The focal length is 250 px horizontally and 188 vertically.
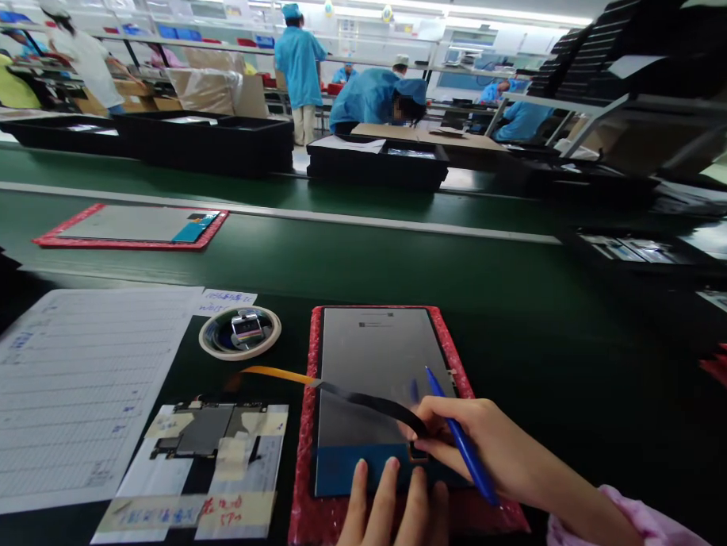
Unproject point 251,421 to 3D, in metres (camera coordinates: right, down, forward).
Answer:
(-0.115, 0.202, 0.237)

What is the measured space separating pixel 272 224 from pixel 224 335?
368mm

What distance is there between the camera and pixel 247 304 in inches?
14.57

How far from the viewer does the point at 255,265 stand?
0.487 m

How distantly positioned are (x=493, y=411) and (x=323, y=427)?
163 mm

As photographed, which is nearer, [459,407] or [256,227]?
[459,407]

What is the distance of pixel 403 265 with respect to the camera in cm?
56.5

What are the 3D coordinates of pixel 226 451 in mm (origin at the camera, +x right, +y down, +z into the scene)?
(-129, 223, 215)

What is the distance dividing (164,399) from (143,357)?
80 mm

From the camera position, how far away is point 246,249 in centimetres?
51.0

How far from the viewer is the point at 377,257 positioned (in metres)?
0.558

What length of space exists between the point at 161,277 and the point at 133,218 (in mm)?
282

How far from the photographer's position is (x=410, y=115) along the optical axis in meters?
1.873

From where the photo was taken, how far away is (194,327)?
328 millimetres

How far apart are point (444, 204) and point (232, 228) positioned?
692mm

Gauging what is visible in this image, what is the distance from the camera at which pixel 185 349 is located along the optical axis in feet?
0.987

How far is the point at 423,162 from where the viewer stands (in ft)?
2.546

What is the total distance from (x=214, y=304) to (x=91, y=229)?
0.424 meters

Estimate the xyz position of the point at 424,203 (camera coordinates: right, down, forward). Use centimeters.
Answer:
(20.4, -30.9, 85.7)
